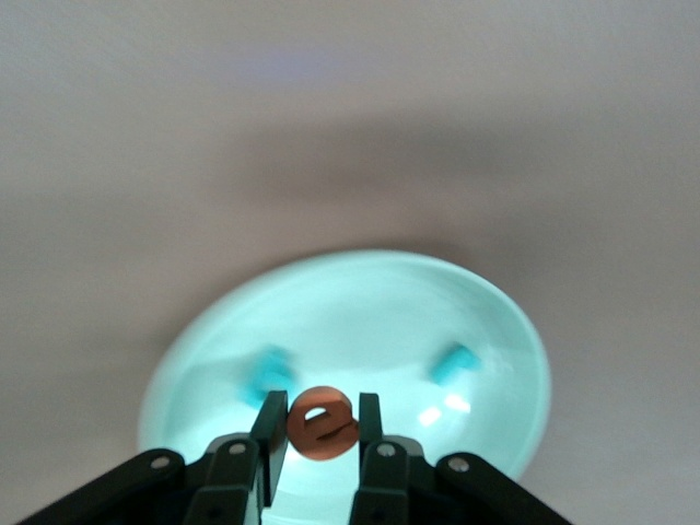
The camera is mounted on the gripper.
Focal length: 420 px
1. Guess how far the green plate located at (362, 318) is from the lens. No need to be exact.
0.21 m
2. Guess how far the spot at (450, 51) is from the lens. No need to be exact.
0.17 m
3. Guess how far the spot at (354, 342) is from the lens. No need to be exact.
0.21 m
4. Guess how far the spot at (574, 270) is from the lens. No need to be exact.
0.23 m
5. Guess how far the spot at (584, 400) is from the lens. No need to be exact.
0.26 m
